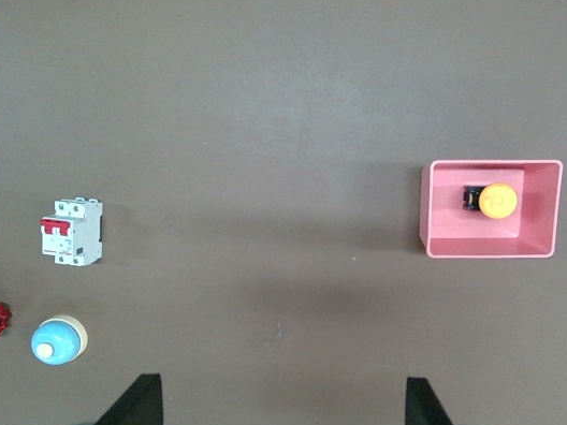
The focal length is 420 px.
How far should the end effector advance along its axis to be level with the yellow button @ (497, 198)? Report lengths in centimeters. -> 28.7 centimeters.
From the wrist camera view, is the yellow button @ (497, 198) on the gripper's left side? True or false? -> False.
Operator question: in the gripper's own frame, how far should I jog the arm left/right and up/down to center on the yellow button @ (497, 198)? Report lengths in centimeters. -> Right by 20.9 centimeters, up by 6.8 centimeters.
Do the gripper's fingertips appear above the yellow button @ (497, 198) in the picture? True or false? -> False.
